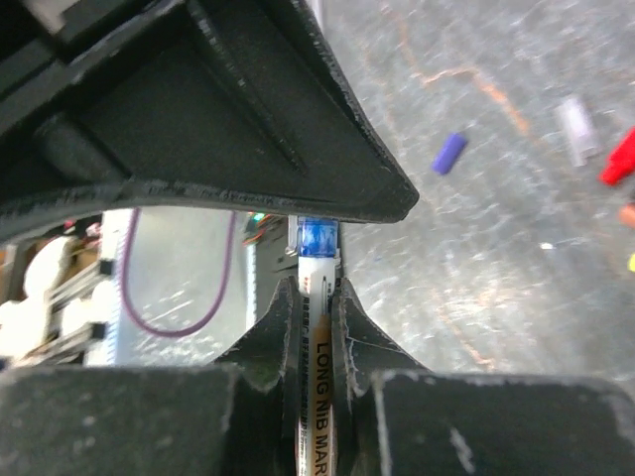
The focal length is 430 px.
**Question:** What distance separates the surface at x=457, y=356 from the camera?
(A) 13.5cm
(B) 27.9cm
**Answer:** B

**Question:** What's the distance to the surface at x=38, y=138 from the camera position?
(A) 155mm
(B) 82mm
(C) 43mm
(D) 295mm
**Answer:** B

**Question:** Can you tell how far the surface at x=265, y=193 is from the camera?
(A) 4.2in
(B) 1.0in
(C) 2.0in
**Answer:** A

